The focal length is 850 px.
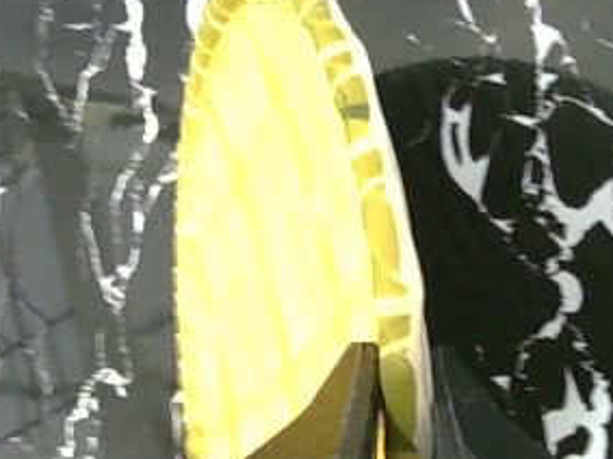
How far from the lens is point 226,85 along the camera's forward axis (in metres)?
0.220

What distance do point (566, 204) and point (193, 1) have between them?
152 millimetres

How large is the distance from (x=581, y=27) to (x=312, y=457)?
0.457 ft

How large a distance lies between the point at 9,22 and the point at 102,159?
8.9 cm

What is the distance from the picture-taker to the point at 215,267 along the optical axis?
0.248 metres

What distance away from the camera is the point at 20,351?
0.350 m

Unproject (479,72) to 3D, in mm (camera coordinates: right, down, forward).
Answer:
(44, -40, 212)

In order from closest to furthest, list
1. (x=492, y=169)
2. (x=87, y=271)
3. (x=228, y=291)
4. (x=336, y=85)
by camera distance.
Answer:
(x=336, y=85), (x=492, y=169), (x=228, y=291), (x=87, y=271)

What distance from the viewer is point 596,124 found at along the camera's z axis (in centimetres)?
19.0

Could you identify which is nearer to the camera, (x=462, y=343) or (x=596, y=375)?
(x=596, y=375)

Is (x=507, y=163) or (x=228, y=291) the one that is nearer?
(x=507, y=163)

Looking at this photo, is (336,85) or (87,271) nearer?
(336,85)

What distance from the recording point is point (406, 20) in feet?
0.751

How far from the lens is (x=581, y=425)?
0.621ft

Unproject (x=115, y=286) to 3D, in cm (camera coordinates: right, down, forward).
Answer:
(-6.6, 2.0, 31.0)

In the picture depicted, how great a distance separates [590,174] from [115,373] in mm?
188

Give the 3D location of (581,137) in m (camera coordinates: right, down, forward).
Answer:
(0.064, -0.022, 0.193)

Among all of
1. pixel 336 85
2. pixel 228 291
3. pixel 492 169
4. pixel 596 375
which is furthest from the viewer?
pixel 228 291

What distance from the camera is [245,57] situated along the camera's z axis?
20.8 cm

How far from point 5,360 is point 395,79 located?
8.48 inches

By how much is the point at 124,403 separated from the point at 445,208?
0.485 feet

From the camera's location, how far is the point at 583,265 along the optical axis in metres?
0.191

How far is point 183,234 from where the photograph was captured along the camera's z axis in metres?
0.260
